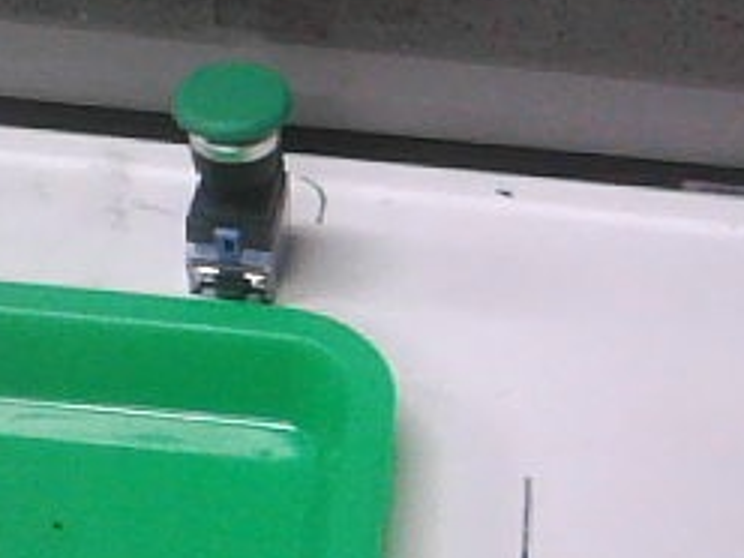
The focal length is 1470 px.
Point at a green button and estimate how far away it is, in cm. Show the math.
Pixel: (226, 100)
Edge pixels: (175, 103), (289, 103)
Apparent span = 289 - 175 = 114 px
Physical span ≈ 3.6 cm
Distance = focal length × physical span / apparent span = 1470 × 3.6 / 114 = 46.4 cm
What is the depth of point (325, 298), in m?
0.511
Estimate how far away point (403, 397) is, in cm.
47.8
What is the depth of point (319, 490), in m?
0.443
